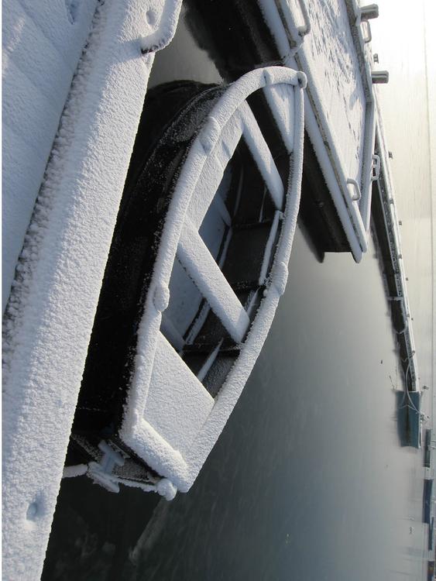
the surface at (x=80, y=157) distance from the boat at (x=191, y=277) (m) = 1.2
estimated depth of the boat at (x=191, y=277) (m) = 4.1
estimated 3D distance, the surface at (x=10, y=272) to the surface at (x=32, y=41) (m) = 0.9
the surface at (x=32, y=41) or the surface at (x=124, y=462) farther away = surface at (x=124, y=462)
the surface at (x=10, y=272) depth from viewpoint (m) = 2.9
